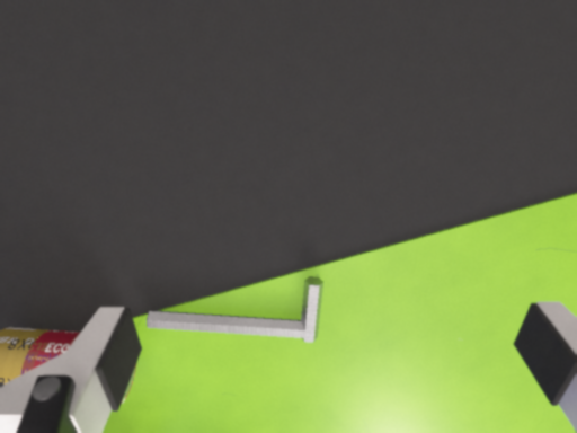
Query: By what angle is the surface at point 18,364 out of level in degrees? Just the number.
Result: 44
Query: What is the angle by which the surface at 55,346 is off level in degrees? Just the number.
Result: 76
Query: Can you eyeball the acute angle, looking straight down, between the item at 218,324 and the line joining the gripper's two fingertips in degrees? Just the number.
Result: 4
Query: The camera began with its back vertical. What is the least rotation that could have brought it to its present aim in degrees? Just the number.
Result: 68
